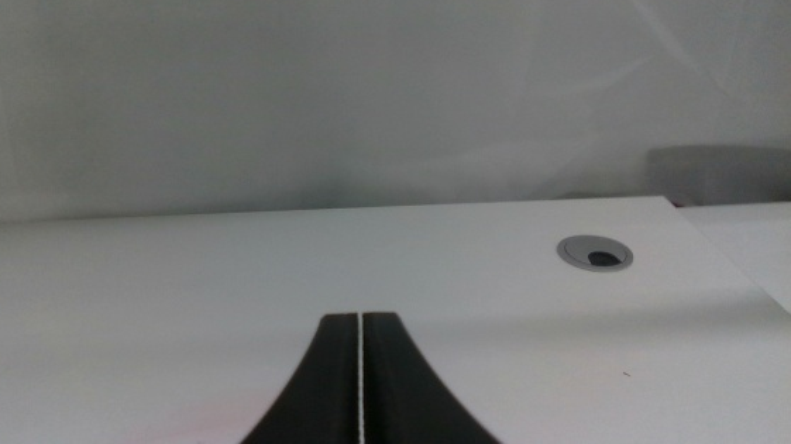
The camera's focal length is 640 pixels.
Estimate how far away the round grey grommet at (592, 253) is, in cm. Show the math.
Real size: about 5.6 cm
Endpoints: (559, 253), (630, 253)
Size in pixels = 630 - 559 = 71 px
Distance = focal length * real size / size in pixels = 640 * 5.6 / 71 = 50.5 cm
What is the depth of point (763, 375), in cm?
37.6
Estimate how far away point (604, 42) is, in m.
0.58
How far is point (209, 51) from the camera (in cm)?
54.6
